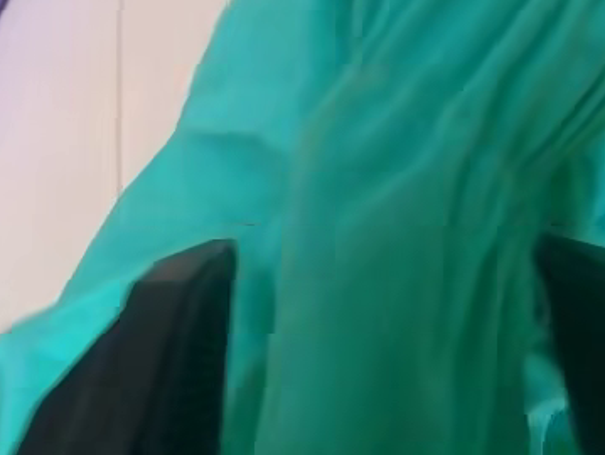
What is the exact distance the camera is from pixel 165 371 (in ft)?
0.224

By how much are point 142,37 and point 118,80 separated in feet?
0.063

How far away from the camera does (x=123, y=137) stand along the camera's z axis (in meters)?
0.246

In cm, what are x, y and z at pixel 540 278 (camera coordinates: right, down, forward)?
(3.3, 0.7, 9.1)

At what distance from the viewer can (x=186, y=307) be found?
0.249 ft

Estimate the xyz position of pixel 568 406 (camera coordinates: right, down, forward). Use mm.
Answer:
(34, 23, 85)

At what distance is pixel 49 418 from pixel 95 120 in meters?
0.210

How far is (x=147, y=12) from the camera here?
0.269m

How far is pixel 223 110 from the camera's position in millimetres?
166

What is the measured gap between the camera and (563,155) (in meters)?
0.101

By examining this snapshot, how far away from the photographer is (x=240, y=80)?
6.50 inches

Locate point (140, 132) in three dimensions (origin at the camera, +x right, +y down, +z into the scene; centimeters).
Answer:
(-5.8, -3.4, 24.1)

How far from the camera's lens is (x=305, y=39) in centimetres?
14.2

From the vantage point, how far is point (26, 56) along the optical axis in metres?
0.312

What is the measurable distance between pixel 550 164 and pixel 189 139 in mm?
98
